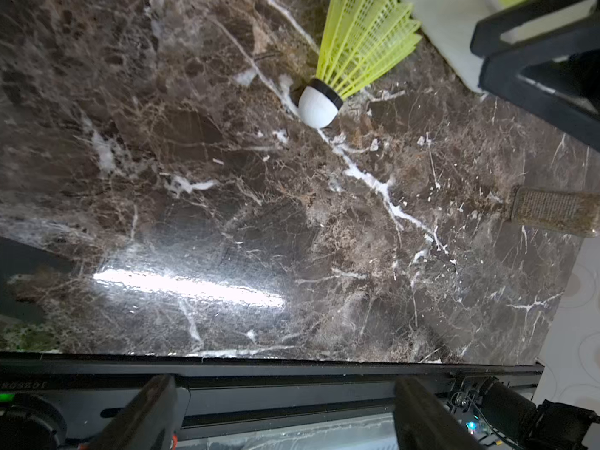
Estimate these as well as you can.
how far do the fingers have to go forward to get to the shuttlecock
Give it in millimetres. 148 mm
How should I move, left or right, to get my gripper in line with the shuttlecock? right
